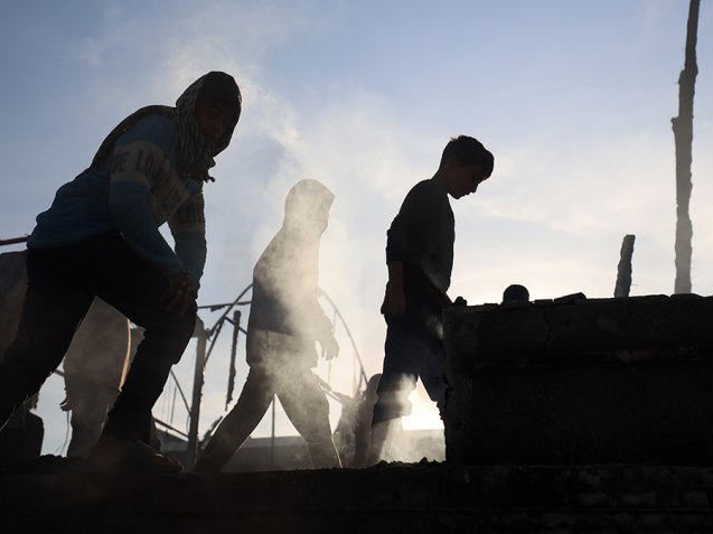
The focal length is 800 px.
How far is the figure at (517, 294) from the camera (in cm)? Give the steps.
Edges: (502, 294), (529, 294)
Real span ≈ 25.3 cm
Span in the image = 529 - 502 = 27 px
Distance = focal length * real span / span in the image = 800 * 25.3 / 27 = 749.6 cm
